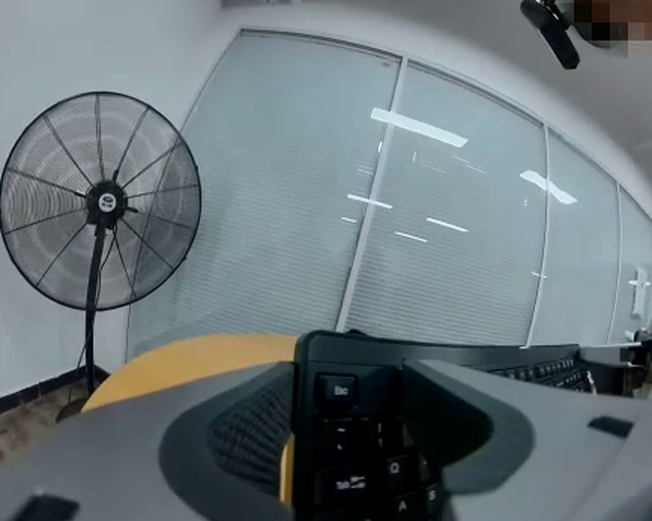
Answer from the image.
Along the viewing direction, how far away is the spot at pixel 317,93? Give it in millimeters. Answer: 1017 millimeters
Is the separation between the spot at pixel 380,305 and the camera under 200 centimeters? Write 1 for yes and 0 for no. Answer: 1
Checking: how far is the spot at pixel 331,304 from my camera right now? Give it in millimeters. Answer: 997 millimeters
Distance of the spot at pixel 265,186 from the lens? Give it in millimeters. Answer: 1009 millimeters
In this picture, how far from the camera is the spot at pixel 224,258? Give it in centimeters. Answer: 100.1 centimeters
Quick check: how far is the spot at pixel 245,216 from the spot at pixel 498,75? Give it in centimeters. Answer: 183.5 centimeters
